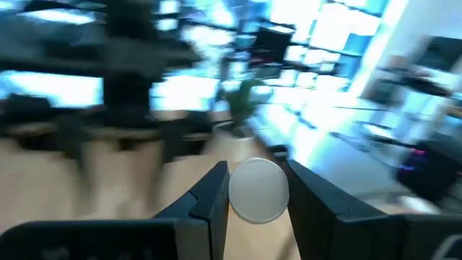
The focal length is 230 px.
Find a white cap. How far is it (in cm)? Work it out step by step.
Location: (259, 189)
Endpoints: (259, 157), (259, 224)
Span in the image = 224 - 157 = 67 px
Physical span ≈ 2.6 cm
Distance = focal length × physical span / span in the image = 230 × 2.6 / 67 = 8.9 cm
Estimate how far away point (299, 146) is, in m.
2.872
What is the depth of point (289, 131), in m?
3.179
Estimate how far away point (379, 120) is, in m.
3.684
